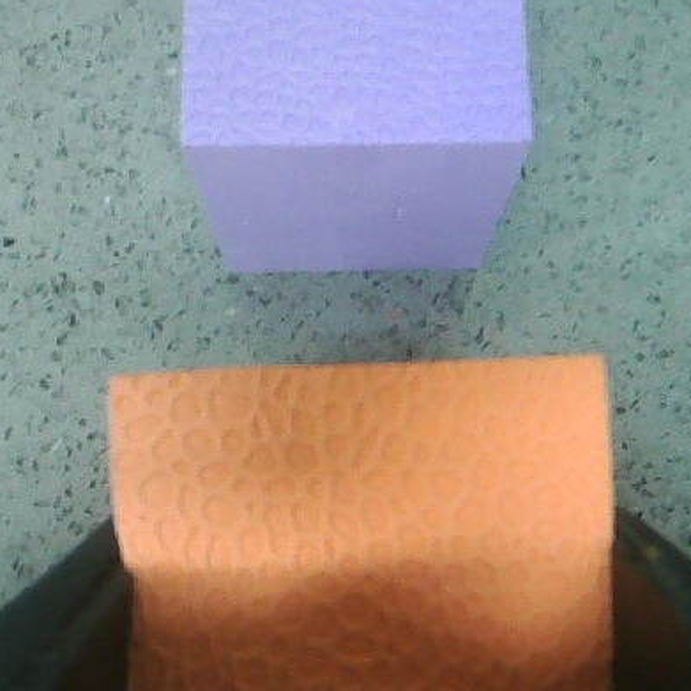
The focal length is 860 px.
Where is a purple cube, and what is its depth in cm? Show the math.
Location: (357, 115)
Edges: (182, 128), (531, 128)
Span in the image = 531 - 182 = 349 px
Real span ≈ 5.9 cm
Depth = focal length × real span / span in the image = 860 × 5.9 / 349 = 14.5 cm
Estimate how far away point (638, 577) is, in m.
0.096
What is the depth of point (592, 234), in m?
0.206
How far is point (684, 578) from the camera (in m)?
0.092
